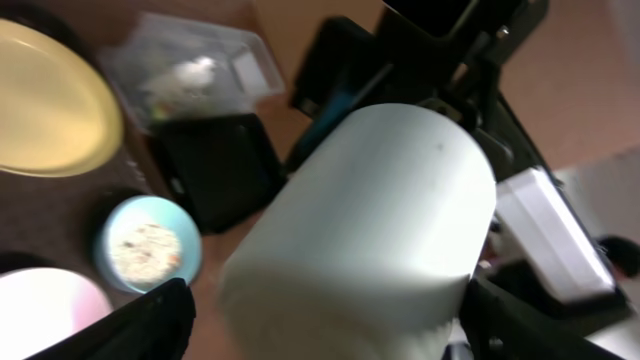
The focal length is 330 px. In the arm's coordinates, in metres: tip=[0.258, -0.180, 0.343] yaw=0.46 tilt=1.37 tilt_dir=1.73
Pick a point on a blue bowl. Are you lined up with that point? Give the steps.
Blue bowl: pixel (141, 210)
Going straight down, the gripper lands at: (319, 295)
Offset right in the picture: about 0.071 m, after correcting for the viewing angle (in raw pixels, the point is left of the landing spot)
Offset up in the picture: about 0.216 m
Picture right, in the arm's axes = (cos(yaw), sin(yaw)) = (cos(0.46), sin(0.46)) = (0.896, 0.444)
Picture up, in the arm's axes = (-sin(yaw), cos(yaw)) = (-0.444, 0.896)
Move = offset right * picture right + offset up * picture up = 0.071 * (0.896, 0.444) + 0.216 * (-0.444, 0.896) = (-0.032, 0.225) m
New position = tip + move = (0.258, -0.180) + (-0.032, 0.225) = (0.226, 0.045) m
Length of the move = sqrt((-0.032)^2 + 0.225^2) = 0.227 m
Lined up (within 0.02 m)? 0.227 >= 0.02, so no
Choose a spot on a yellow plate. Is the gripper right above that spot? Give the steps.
Yellow plate: pixel (61, 121)
Going straight down, the gripper lands at: (319, 295)
Offset right in the picture: about -0.056 m
Offset up in the picture: about 0.270 m
Picture right, in the arm's axes = (cos(yaw), sin(yaw)) = (cos(0.46), sin(0.46)) = (0.896, 0.444)
Picture up, in the arm's axes = (-sin(yaw), cos(yaw)) = (-0.444, 0.896)
Move = offset right * picture right + offset up * picture up = -0.056 * (0.896, 0.444) + 0.270 * (-0.444, 0.896) = (-0.170, 0.217) m
New position = tip + move = (0.258, -0.180) + (-0.170, 0.217) = (0.088, 0.037) m
Length of the move = sqrt((-0.170)^2 + 0.217^2) = 0.276 m
Lined up (within 0.02 m)? 0.276 >= 0.02, so no
